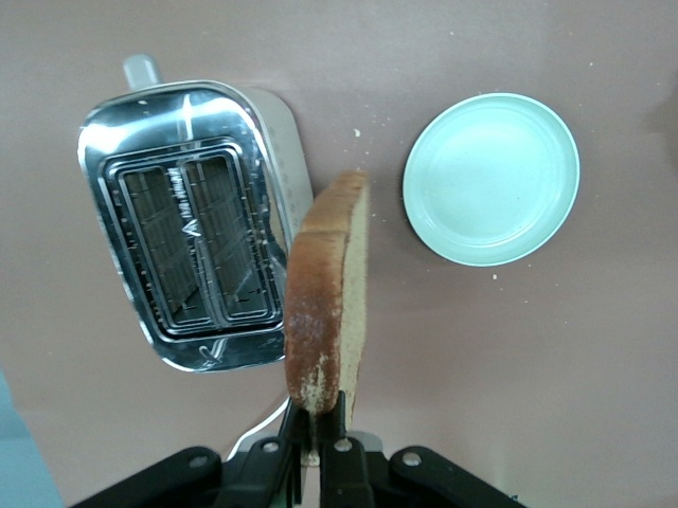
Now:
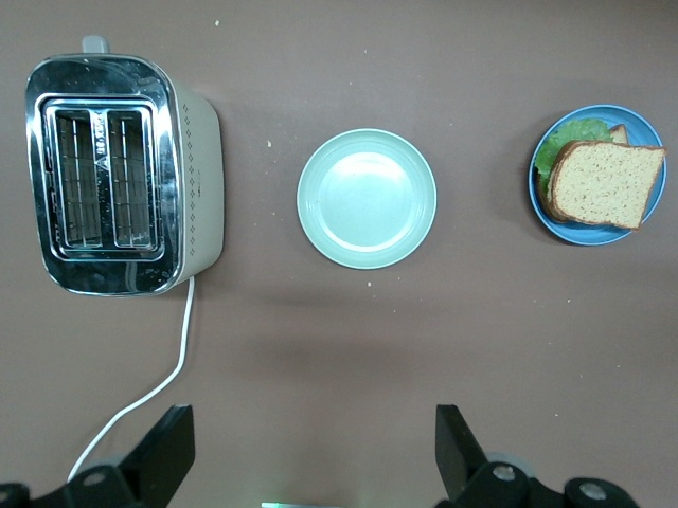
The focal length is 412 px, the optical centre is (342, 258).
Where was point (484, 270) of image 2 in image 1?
[637, 240]
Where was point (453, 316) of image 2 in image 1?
[598, 298]
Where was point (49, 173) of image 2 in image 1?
[132, 248]
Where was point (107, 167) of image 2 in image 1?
[198, 231]
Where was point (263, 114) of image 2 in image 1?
[344, 97]
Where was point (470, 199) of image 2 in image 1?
[619, 157]
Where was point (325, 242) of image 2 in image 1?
[441, 240]
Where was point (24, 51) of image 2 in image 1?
[51, 75]
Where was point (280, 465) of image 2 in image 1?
hidden
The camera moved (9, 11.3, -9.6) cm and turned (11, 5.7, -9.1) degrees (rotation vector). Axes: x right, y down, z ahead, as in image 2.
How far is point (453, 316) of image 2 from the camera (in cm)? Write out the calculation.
Same point in image 1: (598, 298)
Lens distortion: small
Corrected for the turn = (598, 298) rotated by (-11, -5.7, 9.1) degrees = (539, 413)
Disparity in y = 413 - 316 = 97 px
Pixels from centre = 413 - 258 = 155 px
Depth = (focal length · move down - pixels from centre · move ahead) / disparity = (412 · 11.3 - 155 · (-9.6)) / 97 = (4655.6 - (-1488)) / 97 = 6143.6 / 97 = 63.3 cm
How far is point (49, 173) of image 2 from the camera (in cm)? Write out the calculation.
Same point in image 1: (132, 248)
Lens distortion: small
Corrected for the turn = (132, 248) rotated by (-11, -5.7, 9.1) degrees = (74, 290)
Disparity in y = 290 - 173 = 117 px
Pixels from centre = 290 - 258 = 32 px
Depth = (focal length · move down - pixels from centre · move ahead) / disparity = (412 · 11.3 - 32 · (-9.6)) / 117 = (4655.6 - (-307.2)) / 117 = 4962.8 / 117 = 42.4 cm
